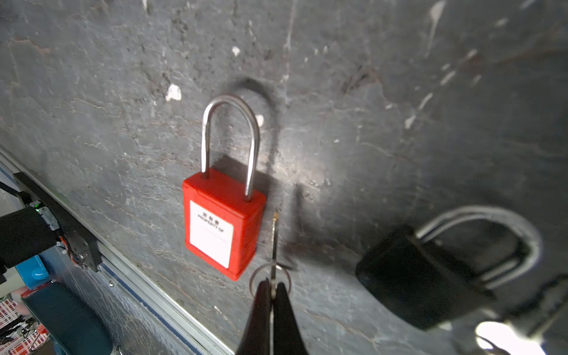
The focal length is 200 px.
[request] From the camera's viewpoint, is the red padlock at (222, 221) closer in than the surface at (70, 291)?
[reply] Yes.
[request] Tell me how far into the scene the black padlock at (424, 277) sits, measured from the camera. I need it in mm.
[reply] 68
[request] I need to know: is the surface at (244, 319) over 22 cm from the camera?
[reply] No.
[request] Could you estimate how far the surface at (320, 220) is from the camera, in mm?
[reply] 93
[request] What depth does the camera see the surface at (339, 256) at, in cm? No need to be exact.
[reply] 10
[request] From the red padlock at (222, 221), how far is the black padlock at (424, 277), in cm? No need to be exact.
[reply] 8
